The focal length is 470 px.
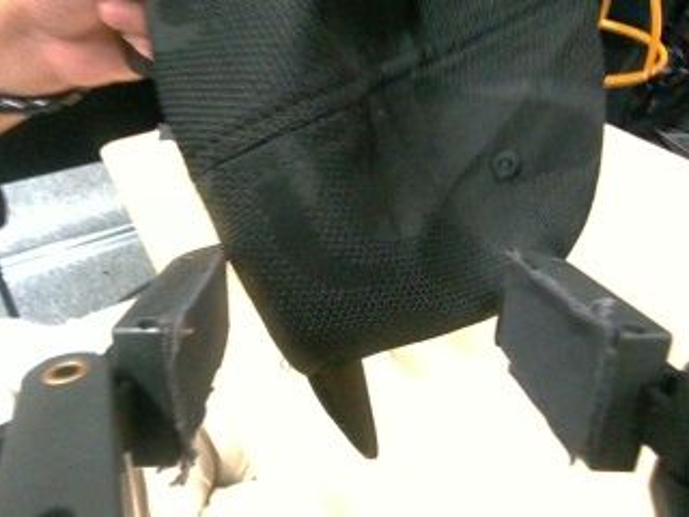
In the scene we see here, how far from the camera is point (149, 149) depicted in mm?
558

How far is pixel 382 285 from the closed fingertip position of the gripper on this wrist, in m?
0.023

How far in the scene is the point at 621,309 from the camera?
77 mm

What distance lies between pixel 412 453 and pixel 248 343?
14.1cm

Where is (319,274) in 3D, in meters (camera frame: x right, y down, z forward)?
(-0.007, 0.005, 0.131)

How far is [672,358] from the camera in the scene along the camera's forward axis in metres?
0.364

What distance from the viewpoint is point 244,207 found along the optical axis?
12.8 cm

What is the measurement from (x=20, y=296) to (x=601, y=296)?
1.353 metres

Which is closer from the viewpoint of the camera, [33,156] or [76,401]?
[76,401]

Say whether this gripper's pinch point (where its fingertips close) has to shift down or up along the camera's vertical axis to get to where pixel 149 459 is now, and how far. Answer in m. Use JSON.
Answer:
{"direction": "down", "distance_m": 0.026}

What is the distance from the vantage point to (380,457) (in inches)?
11.61

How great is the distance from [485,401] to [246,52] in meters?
0.285

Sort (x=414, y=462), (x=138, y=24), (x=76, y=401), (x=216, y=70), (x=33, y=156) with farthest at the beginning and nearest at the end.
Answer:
(x=33, y=156) → (x=414, y=462) → (x=138, y=24) → (x=216, y=70) → (x=76, y=401)

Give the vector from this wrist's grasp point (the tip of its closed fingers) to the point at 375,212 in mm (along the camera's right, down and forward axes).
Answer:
(6, -19, 18)

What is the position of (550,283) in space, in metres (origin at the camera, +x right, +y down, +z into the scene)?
(0.037, 0.004, 0.087)

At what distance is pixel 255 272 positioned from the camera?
132 mm

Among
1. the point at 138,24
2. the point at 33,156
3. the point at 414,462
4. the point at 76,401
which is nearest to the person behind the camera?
the point at 76,401

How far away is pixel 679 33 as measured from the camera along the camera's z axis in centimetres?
174.3

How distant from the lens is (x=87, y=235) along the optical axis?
1.298m

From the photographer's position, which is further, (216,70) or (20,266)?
(20,266)

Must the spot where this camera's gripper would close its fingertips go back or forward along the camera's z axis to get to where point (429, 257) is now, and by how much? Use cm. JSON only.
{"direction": "forward", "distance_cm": 2.3}

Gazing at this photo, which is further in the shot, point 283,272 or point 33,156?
point 33,156

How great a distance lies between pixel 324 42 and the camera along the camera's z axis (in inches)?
4.82

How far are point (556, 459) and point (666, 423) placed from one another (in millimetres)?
268

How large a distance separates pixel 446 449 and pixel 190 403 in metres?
0.261

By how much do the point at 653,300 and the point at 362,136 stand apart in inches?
15.15

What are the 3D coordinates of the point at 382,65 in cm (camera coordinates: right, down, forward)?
(1.0, -5.2, 12.7)
